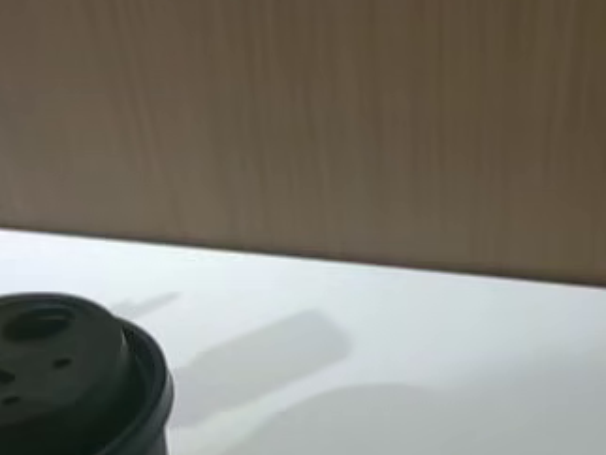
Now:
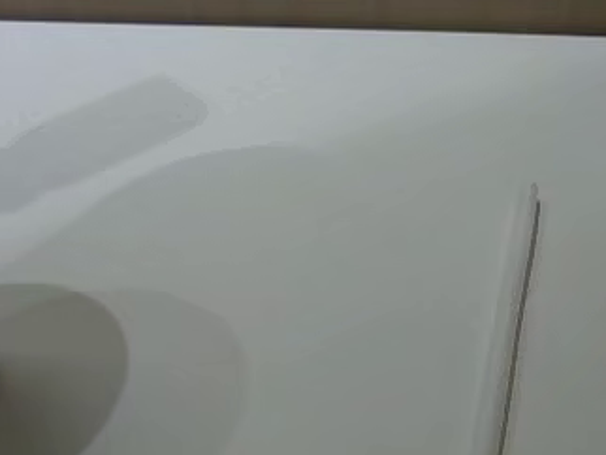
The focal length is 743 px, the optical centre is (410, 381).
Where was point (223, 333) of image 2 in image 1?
out of view
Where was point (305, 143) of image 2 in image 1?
[435, 382]
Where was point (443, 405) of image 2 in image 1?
out of view
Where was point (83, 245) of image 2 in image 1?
out of view
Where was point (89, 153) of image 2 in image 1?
[255, 376]
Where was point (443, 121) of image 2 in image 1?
[553, 369]
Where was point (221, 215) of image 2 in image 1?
[365, 445]
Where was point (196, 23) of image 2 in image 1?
[342, 259]
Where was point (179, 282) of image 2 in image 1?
out of view
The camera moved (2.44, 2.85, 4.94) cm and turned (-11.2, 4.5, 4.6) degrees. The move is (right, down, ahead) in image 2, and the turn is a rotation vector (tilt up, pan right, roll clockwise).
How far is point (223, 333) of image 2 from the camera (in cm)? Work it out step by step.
Same point in image 1: out of view, so can't triangulate
Estimated depth ≈ 23.6 cm
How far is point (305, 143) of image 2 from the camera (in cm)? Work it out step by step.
Same point in image 1: (435, 382)
Lens distortion: small
Without the rotation = (435, 382) rotated by (11.2, -4.5, -4.6) degrees = (370, 235)
Parallax in y = 235 - 143 = 92 px
Pixels from centre = 235 - 381 = -146 px
Depth = (focal length × move down - pixels from centre × move ahead) / parallax = (743 × 2.85 - (-146) × 4.94) / 92 = (2117.55 - (-721.24)) / 92 = 2838.79 / 92 = 30.9 cm
